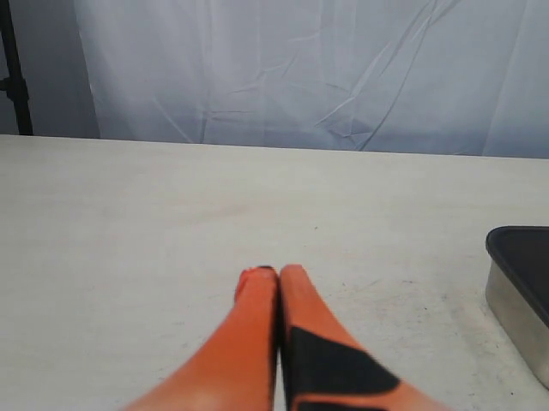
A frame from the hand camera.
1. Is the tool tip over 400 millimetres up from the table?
nope
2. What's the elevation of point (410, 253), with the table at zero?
0 millimetres
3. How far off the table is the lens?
276 millimetres
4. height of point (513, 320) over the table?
23 millimetres
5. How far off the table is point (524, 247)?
67 millimetres
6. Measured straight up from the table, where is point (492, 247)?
65 millimetres
